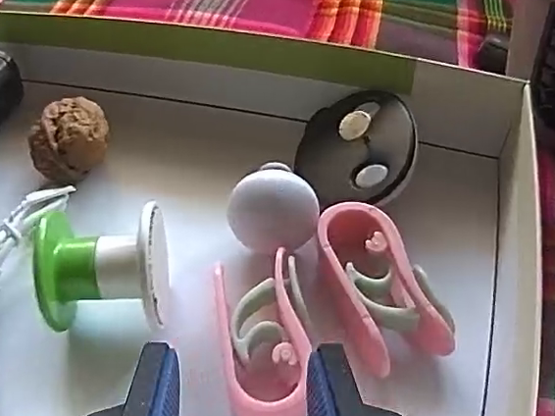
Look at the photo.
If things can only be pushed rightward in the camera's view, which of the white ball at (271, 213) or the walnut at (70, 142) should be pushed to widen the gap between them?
The white ball
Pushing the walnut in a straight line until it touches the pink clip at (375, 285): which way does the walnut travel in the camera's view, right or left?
Right
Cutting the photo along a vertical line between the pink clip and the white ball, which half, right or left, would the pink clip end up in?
Right
